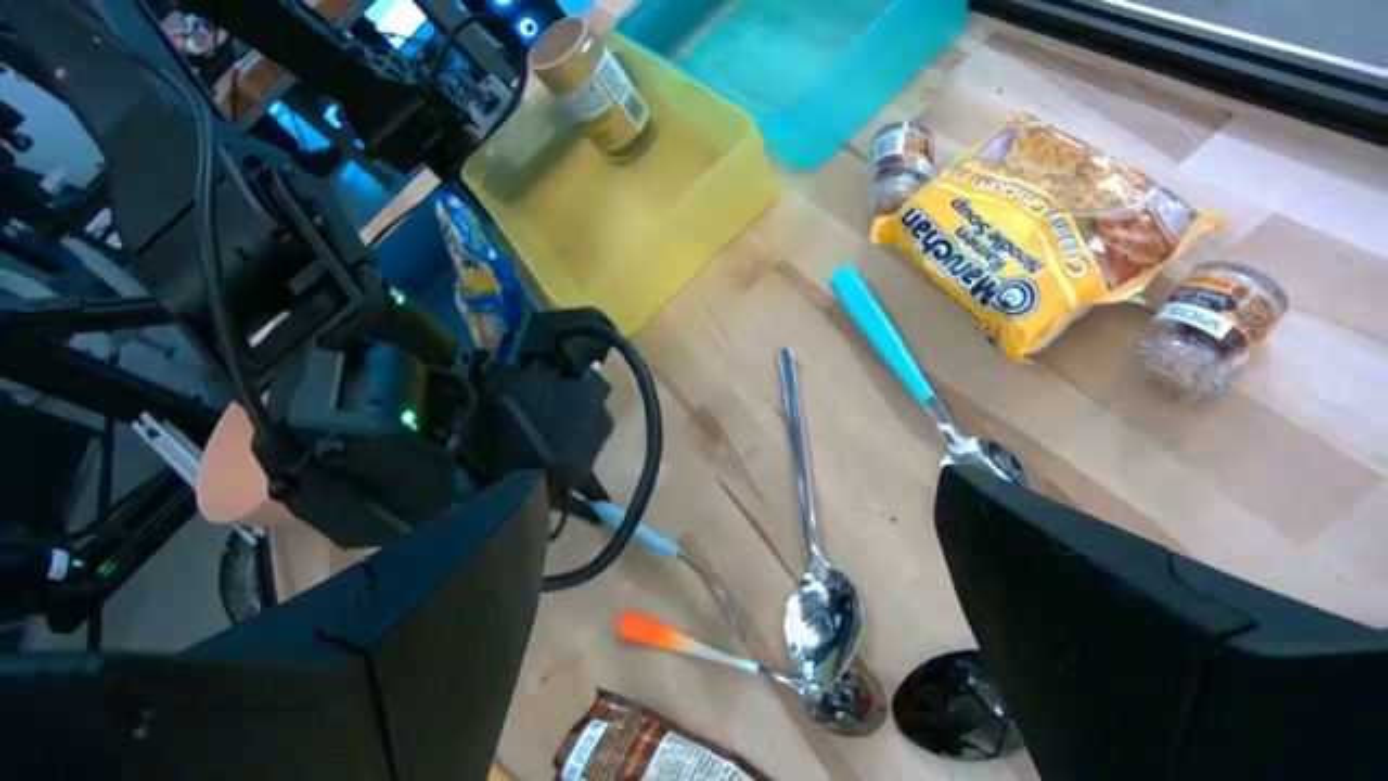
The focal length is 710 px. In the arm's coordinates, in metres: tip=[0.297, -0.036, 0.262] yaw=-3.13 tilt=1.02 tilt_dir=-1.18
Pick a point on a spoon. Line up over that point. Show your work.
Spoon: pixel (820, 625)
Going straight down, the gripper lands at: (1037, 705)
Gap right in the image ≈ -0.088 m
Gap up in the image ≈ 0.041 m
Image right, in the arm's axes = (cos(yaw), sin(yaw)) = (cos(-3.13), sin(-3.13)) = (-1.000, -0.012)
Image up, in the arm's axes = (-sin(yaw), cos(yaw)) = (0.012, -1.000)
Move = gap right · image right + gap up · image up = -0.088 · (-1.000, -0.012) + 0.041 · (0.012, -1.000) = (0.088, -0.040) m
Goal = tip + move = (0.297, -0.036) + (0.088, -0.040) = (0.385, -0.076) m
Length of the move = √(0.088² + (-0.040)²) = 0.097 m
Lined up before moving (within 0.02 m)? 0.097 ≥ 0.02, so no
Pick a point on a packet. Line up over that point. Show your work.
Packet: pixel (1044, 231)
Going straight down, the gripper lands at: (1037, 705)
Gap right in the image ≈ 0.062 m
Gap up in the image ≈ 0.217 m
Image right, in the arm's axes = (cos(yaw), sin(yaw)) = (cos(-3.13), sin(-3.13)) = (-1.000, -0.012)
Image up, in the arm's axes = (-sin(yaw), cos(yaw)) = (0.012, -1.000)
Move = gap right · image right + gap up · image up = 0.062 · (-1.000, -0.012) + 0.217 · (0.012, -1.000) = (-0.059, -0.218) m
Goal = tip + move = (0.297, -0.036) + (-0.059, -0.218) = (0.238, -0.254) m
Length of the move = √((-0.059)² + (-0.218)²) = 0.226 m
Lined up before moving (within 0.02 m)? 0.226 ≥ 0.02, so no
